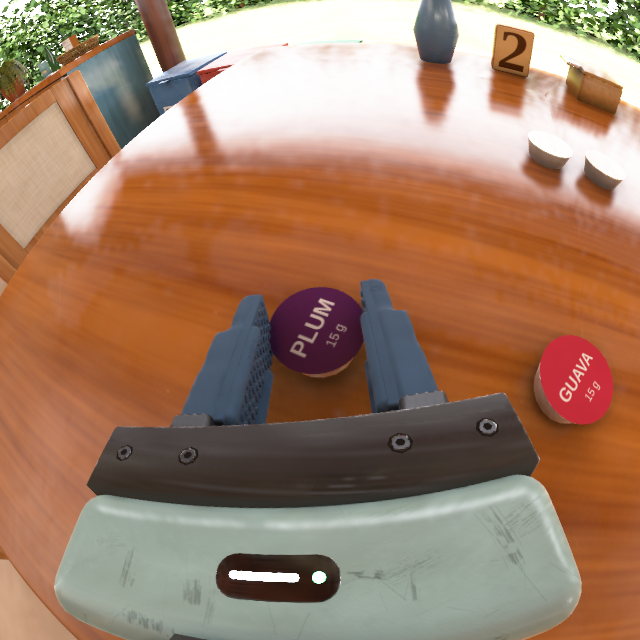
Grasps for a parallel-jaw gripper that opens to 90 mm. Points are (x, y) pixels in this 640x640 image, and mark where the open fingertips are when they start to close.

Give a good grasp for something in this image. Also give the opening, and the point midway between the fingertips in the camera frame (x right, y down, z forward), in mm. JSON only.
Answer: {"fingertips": [[532, 333], [596, 443]], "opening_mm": 67, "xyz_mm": [122, 34, 132]}

